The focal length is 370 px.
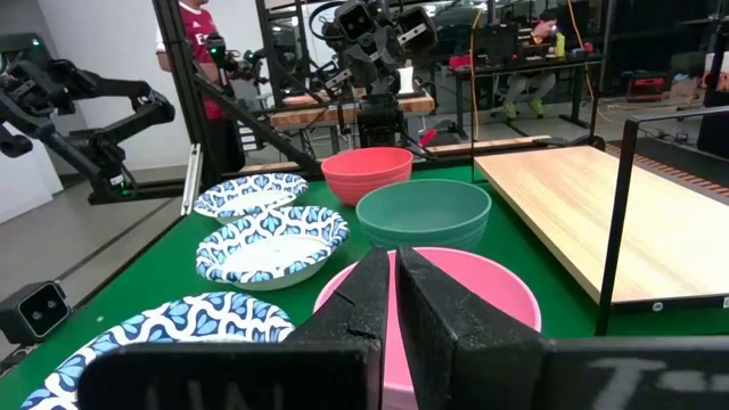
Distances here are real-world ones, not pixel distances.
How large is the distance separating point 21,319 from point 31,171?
4.509 meters

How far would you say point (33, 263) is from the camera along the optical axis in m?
2.665

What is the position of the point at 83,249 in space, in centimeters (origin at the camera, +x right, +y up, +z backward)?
(-212.5, -32.6, -279.6)

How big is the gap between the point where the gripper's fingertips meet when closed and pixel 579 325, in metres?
0.268

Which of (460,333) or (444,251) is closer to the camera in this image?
(460,333)

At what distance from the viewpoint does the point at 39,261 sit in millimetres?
2694

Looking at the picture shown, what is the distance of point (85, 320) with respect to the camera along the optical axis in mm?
402

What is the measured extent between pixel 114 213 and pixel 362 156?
3.671 meters

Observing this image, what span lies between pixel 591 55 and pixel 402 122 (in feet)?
14.409

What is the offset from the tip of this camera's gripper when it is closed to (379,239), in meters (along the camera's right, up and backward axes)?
(0.007, -0.015, -0.276)

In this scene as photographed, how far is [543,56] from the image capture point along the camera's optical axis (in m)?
3.984

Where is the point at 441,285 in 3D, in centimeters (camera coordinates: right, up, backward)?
(1.7, -1.7, -8.0)

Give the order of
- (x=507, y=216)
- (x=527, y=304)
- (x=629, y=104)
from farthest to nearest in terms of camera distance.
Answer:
(x=629, y=104) > (x=507, y=216) > (x=527, y=304)

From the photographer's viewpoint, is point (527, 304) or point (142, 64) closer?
point (527, 304)

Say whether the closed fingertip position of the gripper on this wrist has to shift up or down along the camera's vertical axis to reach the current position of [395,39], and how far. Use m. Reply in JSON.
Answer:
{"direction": "up", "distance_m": 0.264}

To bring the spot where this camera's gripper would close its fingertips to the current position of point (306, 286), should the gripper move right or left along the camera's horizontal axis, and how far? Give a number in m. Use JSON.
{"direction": "left", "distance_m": 0.072}

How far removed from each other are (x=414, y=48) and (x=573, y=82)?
460.4cm

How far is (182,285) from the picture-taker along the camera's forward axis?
0.446m

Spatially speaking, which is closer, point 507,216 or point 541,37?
point 507,216

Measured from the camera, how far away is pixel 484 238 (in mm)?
457

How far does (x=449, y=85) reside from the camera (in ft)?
14.681

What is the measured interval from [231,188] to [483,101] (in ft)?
14.469

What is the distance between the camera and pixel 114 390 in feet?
0.114

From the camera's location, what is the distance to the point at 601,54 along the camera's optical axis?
404.6cm

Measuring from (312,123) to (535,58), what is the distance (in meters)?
3.179

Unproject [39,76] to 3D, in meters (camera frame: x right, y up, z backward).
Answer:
(-0.570, 0.230, -0.648)

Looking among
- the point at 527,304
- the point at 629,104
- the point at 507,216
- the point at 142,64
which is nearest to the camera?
the point at 527,304
